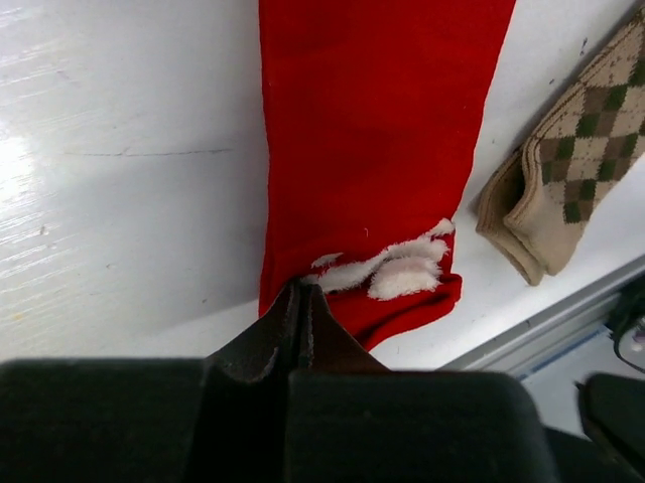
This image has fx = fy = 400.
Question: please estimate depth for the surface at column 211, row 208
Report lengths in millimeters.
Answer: roughly 122 millimeters

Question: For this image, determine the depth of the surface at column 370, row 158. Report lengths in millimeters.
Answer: roughly 125 millimeters

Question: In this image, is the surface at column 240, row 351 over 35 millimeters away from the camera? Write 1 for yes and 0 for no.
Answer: 1

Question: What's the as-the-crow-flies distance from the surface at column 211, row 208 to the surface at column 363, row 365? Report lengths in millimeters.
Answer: roughly 71 millimeters

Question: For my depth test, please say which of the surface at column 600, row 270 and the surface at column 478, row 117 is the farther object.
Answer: the surface at column 600, row 270

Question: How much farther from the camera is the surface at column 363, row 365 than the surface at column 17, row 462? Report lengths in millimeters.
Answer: roughly 46 millimeters

